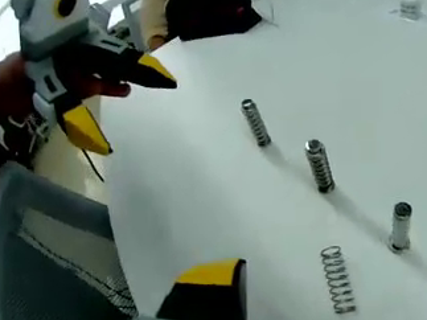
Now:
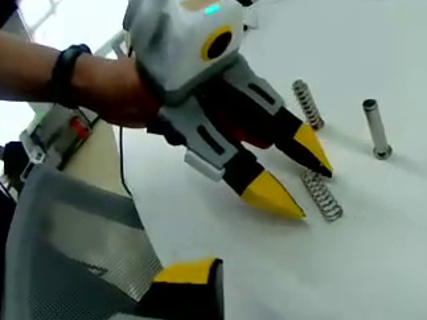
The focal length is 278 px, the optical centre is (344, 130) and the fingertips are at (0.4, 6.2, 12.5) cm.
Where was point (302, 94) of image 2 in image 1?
[317, 158]
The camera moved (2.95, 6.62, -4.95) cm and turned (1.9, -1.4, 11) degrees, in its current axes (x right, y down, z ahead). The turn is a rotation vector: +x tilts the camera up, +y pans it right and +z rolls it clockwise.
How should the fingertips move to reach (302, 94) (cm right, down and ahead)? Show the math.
Same point in image 1: (317, 158)
Lens distortion: small
Without the rotation = (317, 158) rotated by (-1.9, 1.4, -11) degrees = (330, 171)
Shift in y = 171 − 94 = 77 px
Pixels from centre = 171 − 130 = 41 px
Depth = (focal length × move down − pixels from centre × move ahead) / shift = (278 × 6.62 − 41 × (-4.95)) / 77 = (1840.36 − (-202.95)) / 77 = 2043.31 / 77 = 26.5 cm
Right of the camera = (x − centre x) × depth / focal length = (302 − 344) × 26.5 / 278 = -4.0 cm
Down from the camera = (y − centre y) × depth / focal length = (94 − 130) × 26.5 / 278 = -3.4 cm
Offset = (right, down, depth) − fingertips = (-4.0, -3.4, 26.5) − (0.4, 6.2, 12.5) = (-4.4, -9.6, 14.0) cm
Between the fingers? no
